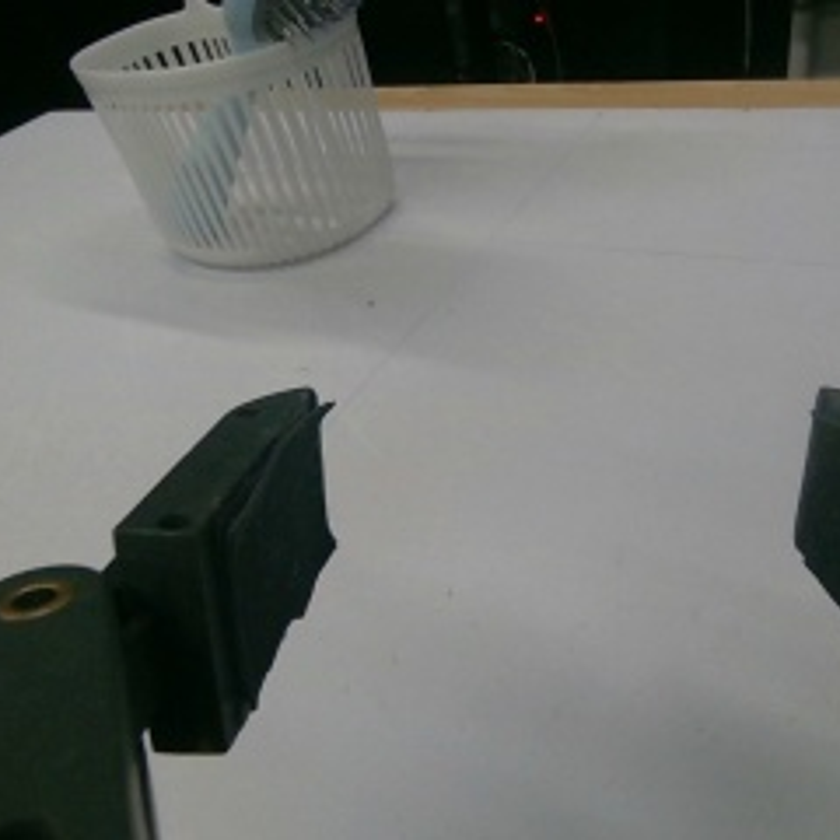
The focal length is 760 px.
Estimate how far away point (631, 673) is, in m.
0.17
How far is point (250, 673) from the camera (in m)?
0.08
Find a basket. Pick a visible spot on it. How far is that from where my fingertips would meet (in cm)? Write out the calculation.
Where the fingertips would meet: at (562, 478), depth ~ 11.2 cm
Basket: at (250, 134), depth ~ 31.2 cm
Ahead = object depth - fingertip depth = 31.2 - 11.2 = 20.0 cm
Right of the fingertips ~ -11.2 cm
Down from the fingertips ~ -12.7 cm
Total distance = sqrt(ahead**2 + right**2 + down**2) = sqrt(20.0**2 + (-11.2)**2 + (-12.7)**2) = 26.2 cm
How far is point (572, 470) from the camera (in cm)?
22.7
